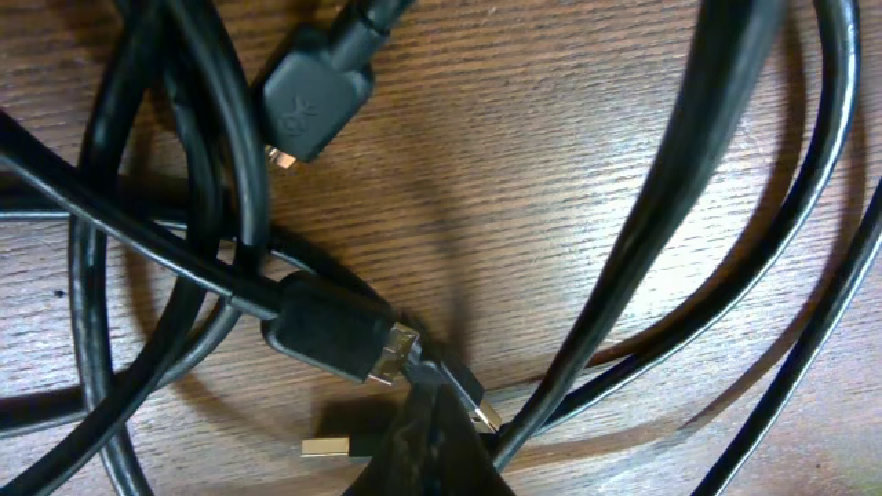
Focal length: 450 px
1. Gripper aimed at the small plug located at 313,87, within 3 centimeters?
no
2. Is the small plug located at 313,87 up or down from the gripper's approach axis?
up
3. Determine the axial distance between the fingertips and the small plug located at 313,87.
0.007 meters
